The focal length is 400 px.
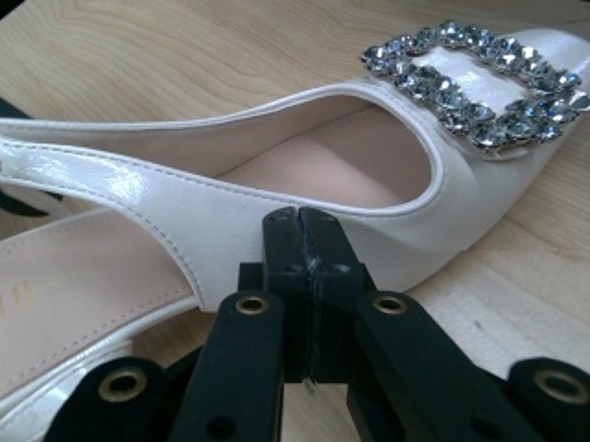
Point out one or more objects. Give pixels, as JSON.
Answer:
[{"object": "crystal buckle", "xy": [474, 83]}]

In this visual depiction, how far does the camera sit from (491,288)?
12.4 cm

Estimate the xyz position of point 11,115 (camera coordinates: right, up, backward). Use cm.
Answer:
(-9.1, 3.4, -12.2)

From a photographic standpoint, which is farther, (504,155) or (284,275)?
(504,155)

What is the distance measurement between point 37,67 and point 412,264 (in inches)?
12.32

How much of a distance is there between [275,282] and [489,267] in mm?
81

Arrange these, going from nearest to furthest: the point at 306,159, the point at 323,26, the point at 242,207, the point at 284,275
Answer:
the point at 284,275 → the point at 242,207 → the point at 306,159 → the point at 323,26

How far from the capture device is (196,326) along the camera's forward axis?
0.451 ft

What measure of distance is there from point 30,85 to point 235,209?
0.267 metres

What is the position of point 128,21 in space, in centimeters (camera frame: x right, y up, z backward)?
(-12.0, 14.4, -27.8)

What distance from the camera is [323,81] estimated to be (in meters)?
0.189

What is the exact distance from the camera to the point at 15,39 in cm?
32.4

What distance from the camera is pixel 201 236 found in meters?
0.094

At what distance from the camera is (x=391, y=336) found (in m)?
0.066

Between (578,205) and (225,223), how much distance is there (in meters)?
0.109

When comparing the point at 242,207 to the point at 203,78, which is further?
the point at 203,78

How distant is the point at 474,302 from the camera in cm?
12.3

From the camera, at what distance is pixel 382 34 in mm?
194
